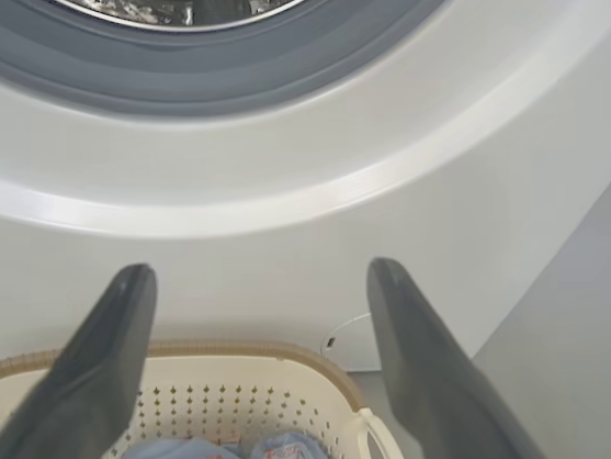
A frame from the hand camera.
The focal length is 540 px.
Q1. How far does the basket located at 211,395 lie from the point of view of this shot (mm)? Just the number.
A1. 411

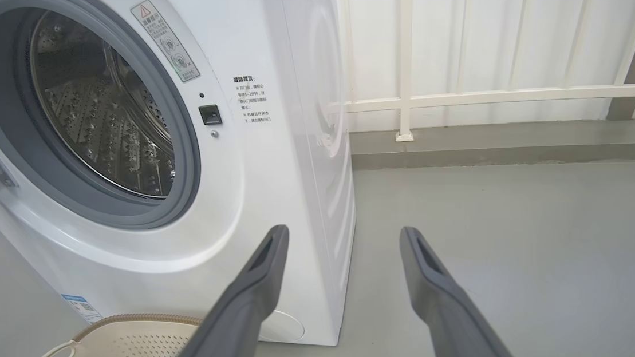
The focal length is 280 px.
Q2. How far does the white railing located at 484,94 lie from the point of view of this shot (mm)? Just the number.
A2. 971

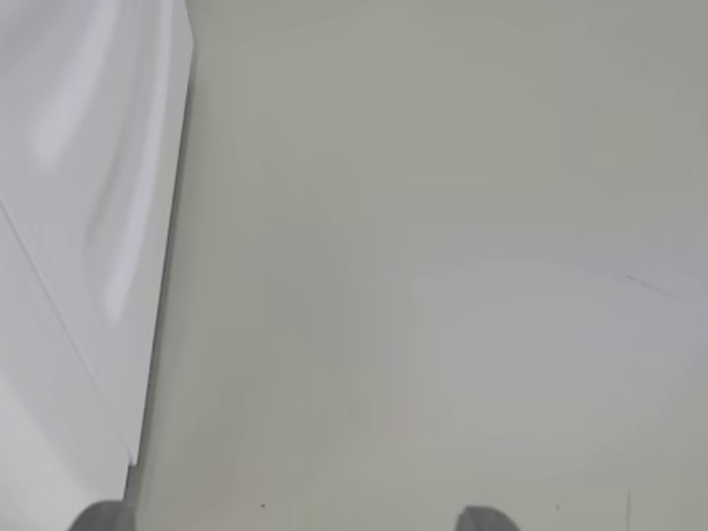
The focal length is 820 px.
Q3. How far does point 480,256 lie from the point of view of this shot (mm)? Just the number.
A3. 479

